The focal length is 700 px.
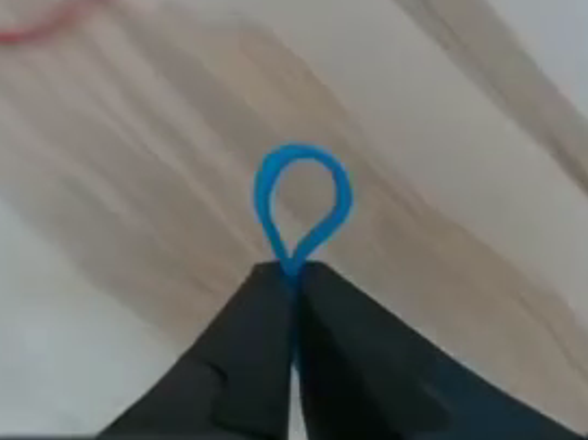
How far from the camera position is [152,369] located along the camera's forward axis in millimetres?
149

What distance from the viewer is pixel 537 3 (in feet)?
0.508

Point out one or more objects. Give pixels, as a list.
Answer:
- thin blue rubber band [298,213]

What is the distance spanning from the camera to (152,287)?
148mm

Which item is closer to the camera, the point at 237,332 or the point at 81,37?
the point at 237,332

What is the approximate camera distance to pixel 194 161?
5.78 inches

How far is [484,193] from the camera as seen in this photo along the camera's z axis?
0.513 feet

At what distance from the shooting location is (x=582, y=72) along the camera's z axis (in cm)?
15.7

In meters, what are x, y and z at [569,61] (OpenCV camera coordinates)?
(0.060, -0.035, 0.157)

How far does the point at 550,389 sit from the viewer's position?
162mm

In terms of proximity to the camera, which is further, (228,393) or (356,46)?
(356,46)

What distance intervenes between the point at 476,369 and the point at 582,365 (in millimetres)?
24

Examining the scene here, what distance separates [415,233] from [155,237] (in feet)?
0.183

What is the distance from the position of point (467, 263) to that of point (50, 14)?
0.340 ft

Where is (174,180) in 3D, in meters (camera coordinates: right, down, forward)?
(-0.025, -0.008, 0.147)

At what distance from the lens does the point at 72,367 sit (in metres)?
0.147

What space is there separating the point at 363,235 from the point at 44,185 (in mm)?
68
